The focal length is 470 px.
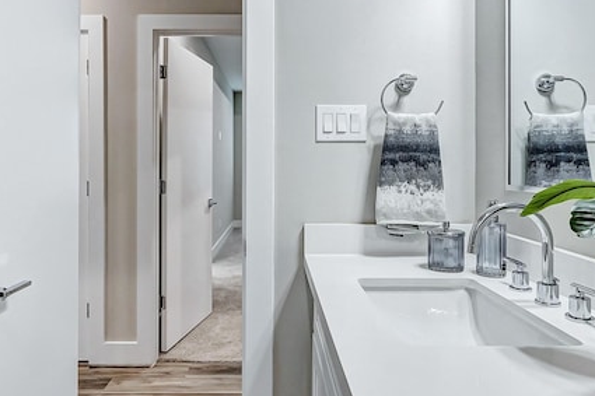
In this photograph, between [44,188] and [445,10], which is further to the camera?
[445,10]

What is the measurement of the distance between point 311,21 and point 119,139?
1552 millimetres

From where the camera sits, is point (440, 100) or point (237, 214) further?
point (237, 214)

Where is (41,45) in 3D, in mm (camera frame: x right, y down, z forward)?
(-668, -399, 1198)

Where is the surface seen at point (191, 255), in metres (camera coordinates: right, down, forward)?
(-0.68, 0.36, 3.04)

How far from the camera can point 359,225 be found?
1.47 meters

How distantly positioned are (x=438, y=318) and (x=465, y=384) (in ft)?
2.00

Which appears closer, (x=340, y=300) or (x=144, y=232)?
(x=340, y=300)

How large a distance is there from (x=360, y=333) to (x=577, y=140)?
654mm

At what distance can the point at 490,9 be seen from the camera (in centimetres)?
138

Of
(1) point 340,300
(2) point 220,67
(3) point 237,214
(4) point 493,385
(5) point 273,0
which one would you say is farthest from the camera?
(3) point 237,214

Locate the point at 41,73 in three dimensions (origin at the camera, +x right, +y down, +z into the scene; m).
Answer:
(-0.67, -0.33, 1.20)

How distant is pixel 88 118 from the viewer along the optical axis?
2542mm

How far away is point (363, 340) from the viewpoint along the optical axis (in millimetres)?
731

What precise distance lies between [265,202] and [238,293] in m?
2.86

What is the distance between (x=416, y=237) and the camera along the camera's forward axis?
4.87 feet

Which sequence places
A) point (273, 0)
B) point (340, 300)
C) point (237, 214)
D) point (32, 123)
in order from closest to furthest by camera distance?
point (340, 300) < point (32, 123) < point (273, 0) < point (237, 214)

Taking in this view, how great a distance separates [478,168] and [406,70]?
0.39 metres

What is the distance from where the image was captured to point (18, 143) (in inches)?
42.8

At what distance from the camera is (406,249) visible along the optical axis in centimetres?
148

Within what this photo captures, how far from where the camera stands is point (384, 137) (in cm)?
144

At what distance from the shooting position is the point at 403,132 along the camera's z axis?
54.8 inches

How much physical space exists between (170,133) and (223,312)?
1485 millimetres
